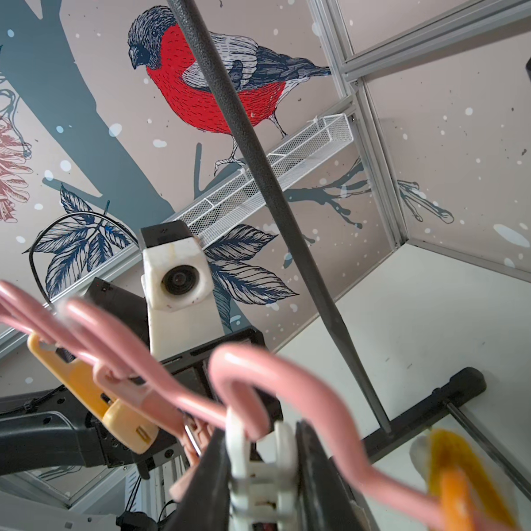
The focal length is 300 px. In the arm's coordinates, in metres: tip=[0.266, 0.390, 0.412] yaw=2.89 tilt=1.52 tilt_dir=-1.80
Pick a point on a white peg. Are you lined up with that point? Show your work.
White peg: at (260, 477)
Spot straight below the gripper: (263, 432)
Error right in the image: about 0.002 m
Error up in the image: about -0.015 m
Image right, in the arm's axes = (cos(yaw), sin(yaw)) = (cos(2.89), sin(2.89)) = (-0.969, 0.249)
Image up, in the arm's axes = (-sin(yaw), cos(yaw)) = (-0.249, -0.969)
Move = error right * image right + error up * image up = 0.002 * (-0.969, 0.249) + (-0.015) * (-0.249, -0.969) = (0.002, 0.015) m
Target = tip + move = (0.266, 0.390) + (0.002, 0.015) = (0.268, 0.405) m
Length of the move = sqrt(0.002^2 + 0.015^2) = 0.015 m
Lined up (within 0.02 m)? 0.015 < 0.02, so yes
